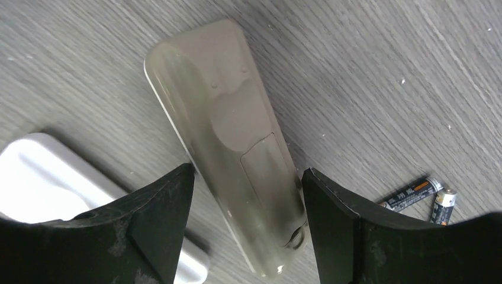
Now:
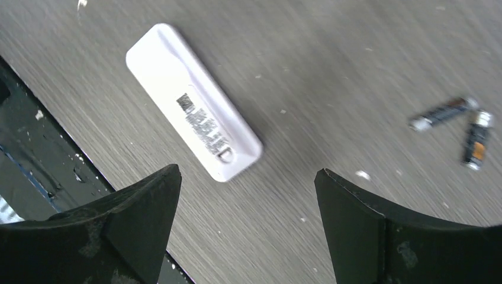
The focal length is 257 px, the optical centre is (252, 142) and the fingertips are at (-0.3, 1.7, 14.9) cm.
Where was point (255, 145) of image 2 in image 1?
[198, 266]
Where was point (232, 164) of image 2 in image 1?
out of view
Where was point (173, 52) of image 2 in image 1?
[54, 181]
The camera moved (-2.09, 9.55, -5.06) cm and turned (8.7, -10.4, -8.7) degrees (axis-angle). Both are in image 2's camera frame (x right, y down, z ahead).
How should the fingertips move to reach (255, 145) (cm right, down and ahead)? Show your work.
Same point in image 1: (198, 266)
Lens distortion: small
Corrected for the turn = (198, 266) rotated by (-8.7, 10.4, 8.7) degrees = (221, 307)
Disparity in y = 307 - 145 = 162 px
Pixels from centre = 307 - 142 = 165 px
Depth = (focal length * move down - pixels from centre * move ahead) / disparity = (257 * 9.55 - 165 * (-5.06)) / 162 = (2454.35 - (-834.9)) / 162 = 3289.25 / 162 = 20.3 cm
Right of the camera = (x - centre x) * depth / focal length = (255 - 252) * 20.3 / 257 = 0.2 cm
Down from the camera = (y - centre y) * depth / focal length = (145 - 142) * 20.3 / 257 = 0.2 cm
Offset = (right, down, depth) - fingertips = (0.2, 0.2, 20.3) - (-0.3, 1.7, 14.9) = (0.5, -1.5, 5.4) cm
Between the fingers? no
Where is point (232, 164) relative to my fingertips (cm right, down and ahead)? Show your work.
Same point in image 1: out of view, so can't triangulate
Estimated depth ~ 20.3 cm
Right of the camera = (x - centre x) * depth / focal length = (232 - 252) * 20.3 / 257 = -1.6 cm
Down from the camera = (y - centre y) * depth / focal length = (164 - 142) * 20.3 / 257 = 1.7 cm
Offset = (right, down, depth) - fingertips = (-1.6, 1.7, 20.3) - (-0.3, 1.7, 14.9) = (-1.3, 0.0, 5.4) cm
Between the fingers? no
